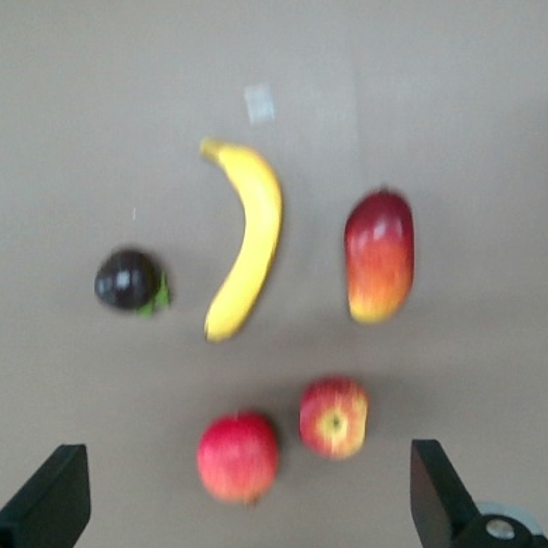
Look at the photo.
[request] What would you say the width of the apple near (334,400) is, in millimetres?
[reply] ~57 millimetres
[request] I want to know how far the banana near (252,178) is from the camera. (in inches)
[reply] ~19.8 inches
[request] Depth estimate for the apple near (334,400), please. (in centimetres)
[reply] ~48.0 centimetres
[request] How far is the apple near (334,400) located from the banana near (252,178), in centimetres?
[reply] ~21.3 centimetres
